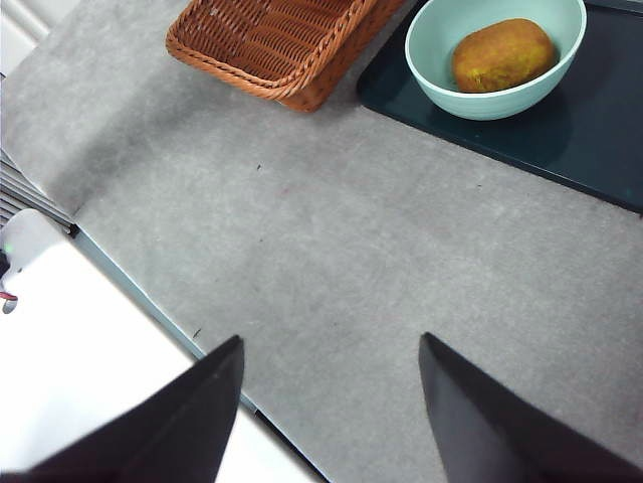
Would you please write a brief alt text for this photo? Gripper above a grey tabletop with tableware
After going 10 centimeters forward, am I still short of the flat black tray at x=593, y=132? yes
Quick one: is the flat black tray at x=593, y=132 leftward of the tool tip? no
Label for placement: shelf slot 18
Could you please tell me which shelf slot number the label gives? Shelf slot 18
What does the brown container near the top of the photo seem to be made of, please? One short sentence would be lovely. It seems to be made of woven wicker or a similar material.
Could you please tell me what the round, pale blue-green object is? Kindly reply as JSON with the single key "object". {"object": "bowl"}
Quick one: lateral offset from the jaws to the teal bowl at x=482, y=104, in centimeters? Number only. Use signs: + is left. -10.2
